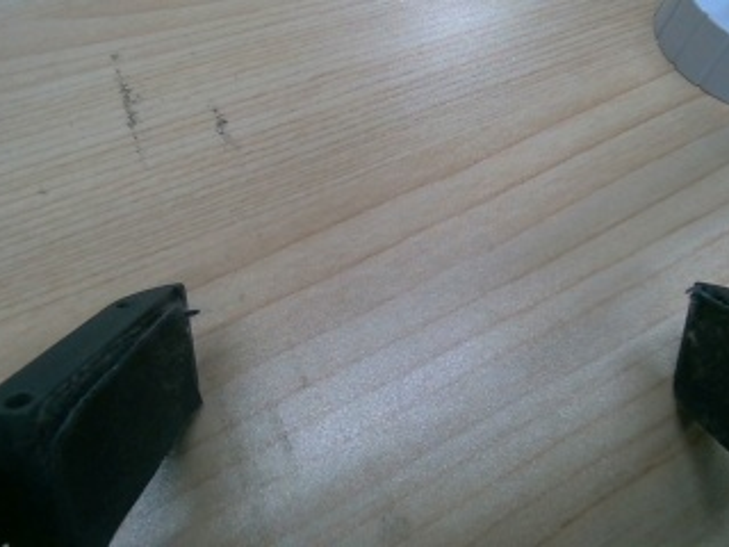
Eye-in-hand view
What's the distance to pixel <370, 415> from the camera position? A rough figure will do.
9 cm
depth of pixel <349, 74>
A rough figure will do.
13 cm
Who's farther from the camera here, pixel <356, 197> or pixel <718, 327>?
pixel <356, 197>
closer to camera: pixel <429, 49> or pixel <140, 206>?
pixel <140, 206>
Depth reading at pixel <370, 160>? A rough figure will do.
12 cm
